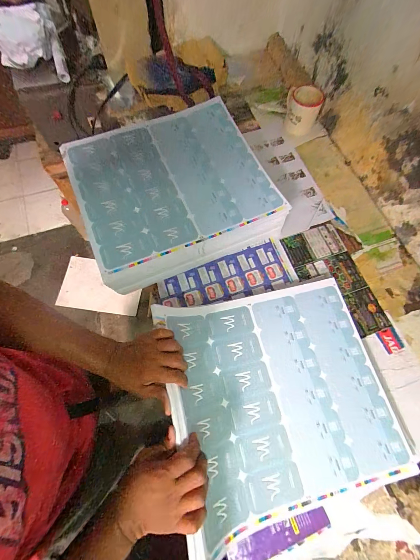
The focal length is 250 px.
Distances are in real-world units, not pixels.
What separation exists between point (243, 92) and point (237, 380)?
2.653ft

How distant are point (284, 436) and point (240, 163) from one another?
550mm

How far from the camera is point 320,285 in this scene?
53.3 cm

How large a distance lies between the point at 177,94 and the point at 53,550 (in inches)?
40.34

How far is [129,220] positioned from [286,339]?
395 millimetres

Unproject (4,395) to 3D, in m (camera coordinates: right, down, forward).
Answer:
(-0.225, 0.126, 0.273)

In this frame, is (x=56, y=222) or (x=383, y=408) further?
(x=56, y=222)

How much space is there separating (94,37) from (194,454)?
1.191 meters

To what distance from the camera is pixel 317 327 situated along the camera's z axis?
506 millimetres

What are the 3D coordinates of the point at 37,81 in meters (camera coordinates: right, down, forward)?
(-0.532, -0.612, 0.770)

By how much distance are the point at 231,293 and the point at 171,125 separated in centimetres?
44.4

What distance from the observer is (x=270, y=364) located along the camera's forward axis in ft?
1.562

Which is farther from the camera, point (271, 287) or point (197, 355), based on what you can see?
point (271, 287)

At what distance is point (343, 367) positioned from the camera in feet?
1.573

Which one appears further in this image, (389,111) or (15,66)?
(15,66)

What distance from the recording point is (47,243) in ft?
5.006

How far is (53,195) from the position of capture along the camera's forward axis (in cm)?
173.1

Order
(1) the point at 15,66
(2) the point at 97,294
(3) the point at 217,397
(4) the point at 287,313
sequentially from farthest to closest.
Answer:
(2) the point at 97,294 → (1) the point at 15,66 → (4) the point at 287,313 → (3) the point at 217,397

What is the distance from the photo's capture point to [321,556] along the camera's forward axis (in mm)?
394

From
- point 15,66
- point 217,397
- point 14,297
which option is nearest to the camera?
point 14,297

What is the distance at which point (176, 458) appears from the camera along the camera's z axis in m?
0.339

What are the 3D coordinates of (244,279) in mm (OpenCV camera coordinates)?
(78, -1, 563)

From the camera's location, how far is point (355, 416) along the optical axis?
446 mm
